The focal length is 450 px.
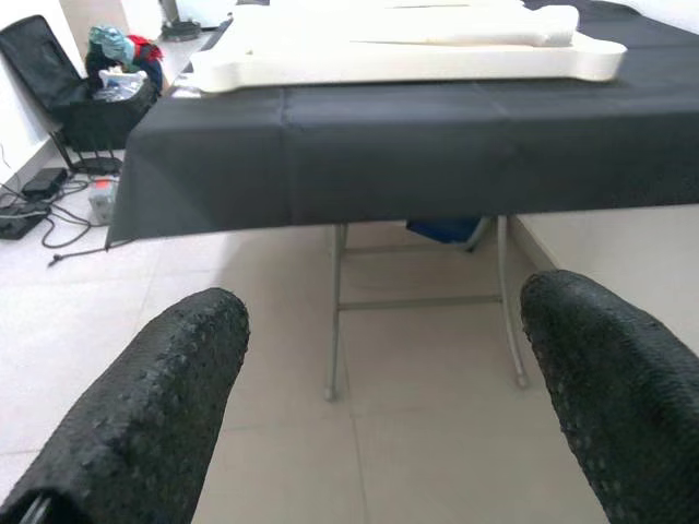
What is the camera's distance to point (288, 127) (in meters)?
0.436

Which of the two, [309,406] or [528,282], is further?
[309,406]

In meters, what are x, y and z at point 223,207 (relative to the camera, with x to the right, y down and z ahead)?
(-0.132, -0.058, 0.448)

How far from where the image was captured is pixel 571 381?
3.19 inches

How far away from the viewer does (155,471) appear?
0.061m

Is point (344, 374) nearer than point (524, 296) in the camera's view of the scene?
No

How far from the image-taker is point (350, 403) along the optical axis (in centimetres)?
97.7

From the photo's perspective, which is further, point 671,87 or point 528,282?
point 671,87

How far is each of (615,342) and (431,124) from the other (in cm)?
40.2

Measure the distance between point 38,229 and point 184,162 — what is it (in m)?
1.374

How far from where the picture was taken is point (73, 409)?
0.060 metres

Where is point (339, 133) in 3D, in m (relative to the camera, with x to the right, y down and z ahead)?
(-0.014, -0.130, 0.438)

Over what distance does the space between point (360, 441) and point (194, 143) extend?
0.696 metres

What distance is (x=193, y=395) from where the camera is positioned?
7.2cm

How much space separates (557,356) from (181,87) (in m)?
0.547

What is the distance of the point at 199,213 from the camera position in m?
0.450

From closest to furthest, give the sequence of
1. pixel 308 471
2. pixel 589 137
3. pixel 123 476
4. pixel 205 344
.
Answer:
1. pixel 123 476
2. pixel 205 344
3. pixel 589 137
4. pixel 308 471

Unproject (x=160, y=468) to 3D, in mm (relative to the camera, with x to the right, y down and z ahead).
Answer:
(-27, 29, 62)

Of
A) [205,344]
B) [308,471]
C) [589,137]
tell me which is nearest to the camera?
[205,344]

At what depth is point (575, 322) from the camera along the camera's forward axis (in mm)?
82

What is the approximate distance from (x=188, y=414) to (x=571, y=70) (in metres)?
0.603

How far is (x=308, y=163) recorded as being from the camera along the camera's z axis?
1.427 feet
